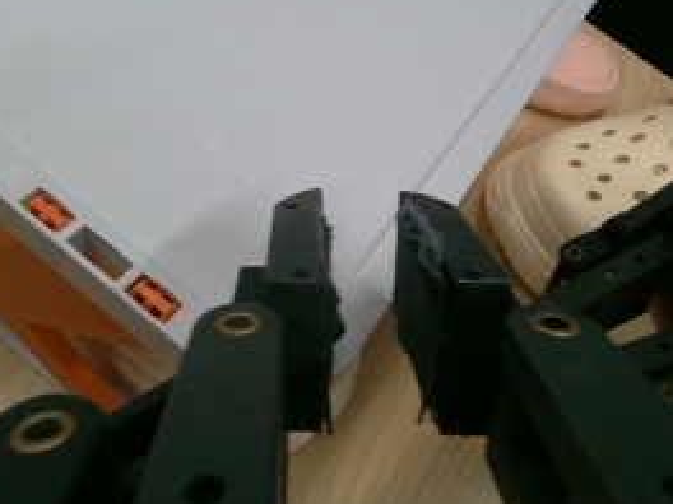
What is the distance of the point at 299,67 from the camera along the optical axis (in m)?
0.142

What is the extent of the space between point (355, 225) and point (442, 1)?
0.095 metres

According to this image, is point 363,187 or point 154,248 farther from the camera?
point 363,187

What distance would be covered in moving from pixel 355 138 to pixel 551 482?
0.089 metres

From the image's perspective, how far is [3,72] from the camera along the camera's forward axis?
114 millimetres

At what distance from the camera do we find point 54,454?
2.12 inches

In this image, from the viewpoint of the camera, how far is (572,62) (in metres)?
0.425

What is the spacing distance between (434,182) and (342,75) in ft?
0.127

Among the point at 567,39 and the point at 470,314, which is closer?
the point at 470,314

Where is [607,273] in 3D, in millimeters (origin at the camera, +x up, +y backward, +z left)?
(-7, -189, -90)

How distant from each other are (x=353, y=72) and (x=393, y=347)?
0.186 m

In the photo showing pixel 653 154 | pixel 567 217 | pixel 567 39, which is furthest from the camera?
pixel 653 154

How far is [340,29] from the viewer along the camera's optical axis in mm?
153

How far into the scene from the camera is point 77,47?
0.404 ft

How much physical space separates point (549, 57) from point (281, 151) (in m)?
0.097

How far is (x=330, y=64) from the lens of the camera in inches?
5.72

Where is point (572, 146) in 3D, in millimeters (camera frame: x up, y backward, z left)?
(63, -331, -138)

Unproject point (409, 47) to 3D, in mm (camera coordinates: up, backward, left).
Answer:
(59, -158, -21)

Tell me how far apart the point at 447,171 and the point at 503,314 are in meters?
0.066

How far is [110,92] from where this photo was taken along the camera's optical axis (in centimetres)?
12.0

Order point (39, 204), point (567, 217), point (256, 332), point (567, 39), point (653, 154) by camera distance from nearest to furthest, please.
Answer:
point (256, 332) → point (39, 204) → point (567, 39) → point (567, 217) → point (653, 154)

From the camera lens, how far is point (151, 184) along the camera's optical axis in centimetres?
11.3
